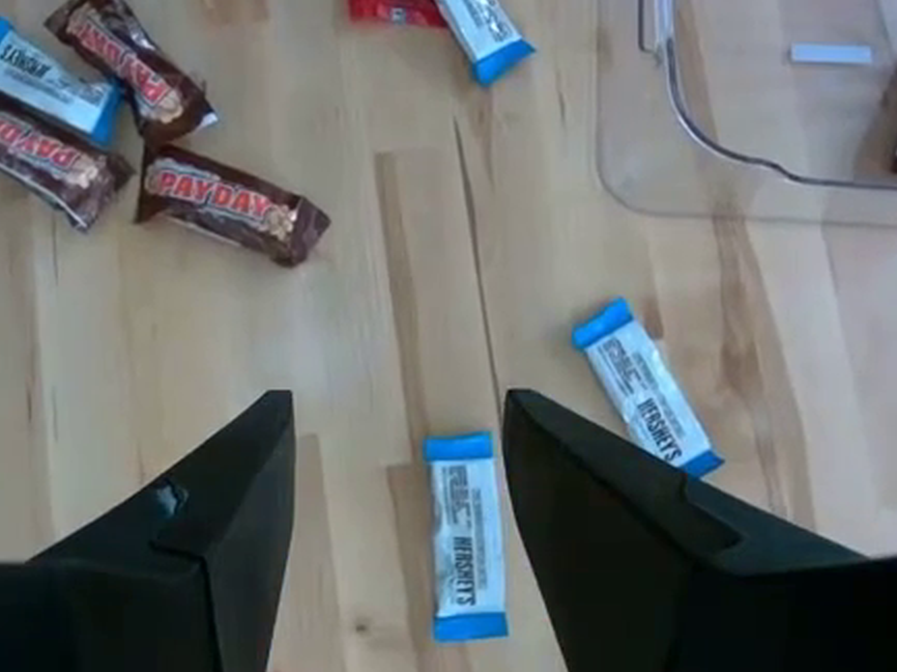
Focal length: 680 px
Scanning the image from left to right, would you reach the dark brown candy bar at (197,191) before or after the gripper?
before
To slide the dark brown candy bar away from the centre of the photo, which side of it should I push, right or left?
right
